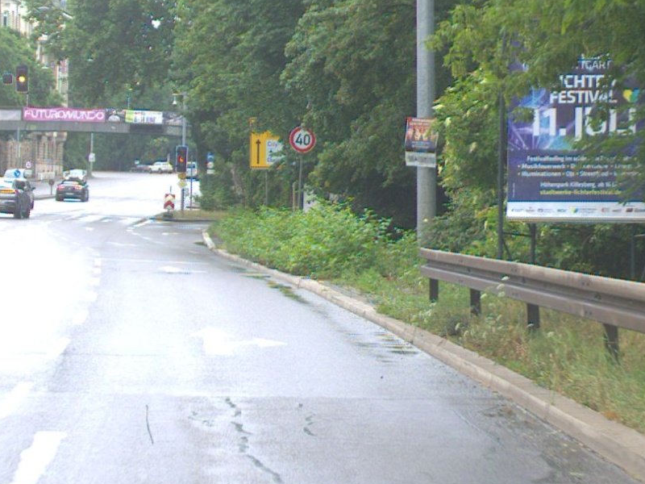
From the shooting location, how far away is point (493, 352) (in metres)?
23.3

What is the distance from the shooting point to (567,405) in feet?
58.6

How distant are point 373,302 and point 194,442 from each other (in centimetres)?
1967

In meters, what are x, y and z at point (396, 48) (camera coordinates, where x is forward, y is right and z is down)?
(50.92, 1.36, -3.54)

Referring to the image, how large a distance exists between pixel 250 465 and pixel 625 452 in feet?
7.37

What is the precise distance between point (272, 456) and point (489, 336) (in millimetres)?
9576

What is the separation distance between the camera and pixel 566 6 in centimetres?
2348

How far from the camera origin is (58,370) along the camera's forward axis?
21230 millimetres

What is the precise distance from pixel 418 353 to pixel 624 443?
9255 mm

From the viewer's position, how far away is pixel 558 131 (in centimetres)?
3342

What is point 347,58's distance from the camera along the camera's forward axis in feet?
190

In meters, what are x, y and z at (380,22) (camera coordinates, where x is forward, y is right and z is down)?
(51.30, 1.07, -4.05)

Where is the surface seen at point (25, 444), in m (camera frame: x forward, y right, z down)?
(15.35, -1.65, 1.12)

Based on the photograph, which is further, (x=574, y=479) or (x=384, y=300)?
(x=384, y=300)

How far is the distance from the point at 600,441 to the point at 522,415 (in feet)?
6.35

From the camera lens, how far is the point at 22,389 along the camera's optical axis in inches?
763

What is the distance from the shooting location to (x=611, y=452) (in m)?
15.6

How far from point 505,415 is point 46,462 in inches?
176

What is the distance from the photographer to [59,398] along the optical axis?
18.6 m
